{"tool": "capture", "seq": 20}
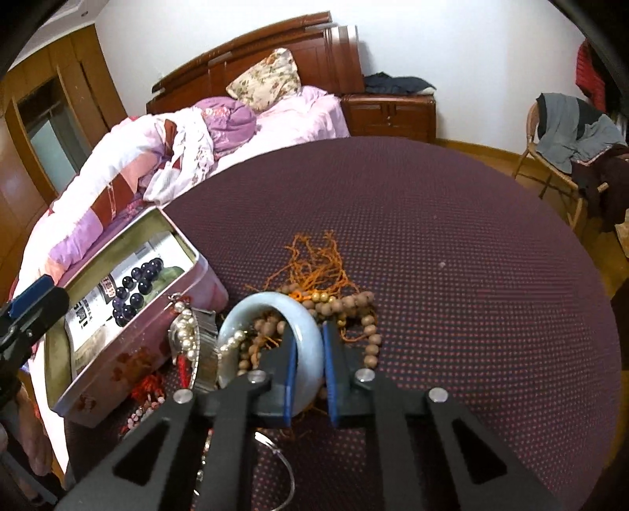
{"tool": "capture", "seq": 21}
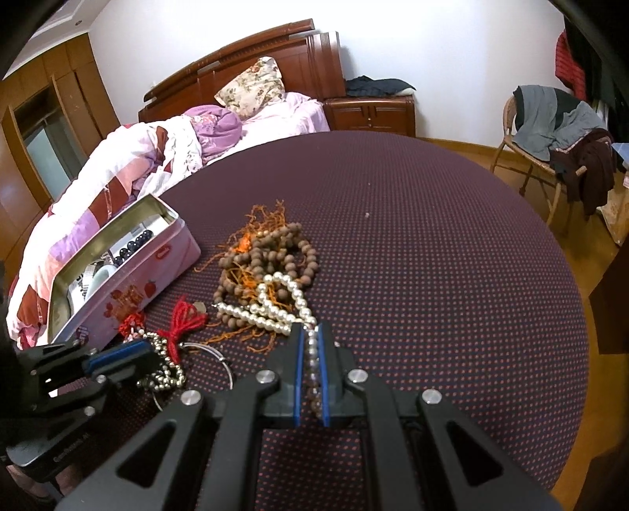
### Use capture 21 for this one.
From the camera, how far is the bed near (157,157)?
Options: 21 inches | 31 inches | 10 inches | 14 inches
31 inches

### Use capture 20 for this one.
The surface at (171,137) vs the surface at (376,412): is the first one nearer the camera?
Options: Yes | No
No

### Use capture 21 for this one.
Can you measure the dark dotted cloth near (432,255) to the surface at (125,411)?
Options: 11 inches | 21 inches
11 inches

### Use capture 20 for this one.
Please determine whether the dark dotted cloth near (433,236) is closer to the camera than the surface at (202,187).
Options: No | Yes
Yes

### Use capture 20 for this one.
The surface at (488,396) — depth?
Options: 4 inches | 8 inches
4 inches

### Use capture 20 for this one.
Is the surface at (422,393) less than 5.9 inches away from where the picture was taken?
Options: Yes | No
Yes

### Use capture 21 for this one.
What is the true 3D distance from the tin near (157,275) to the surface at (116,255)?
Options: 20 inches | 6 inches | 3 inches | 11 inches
6 inches

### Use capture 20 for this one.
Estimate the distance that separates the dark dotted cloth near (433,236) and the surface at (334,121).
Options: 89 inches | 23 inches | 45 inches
45 inches

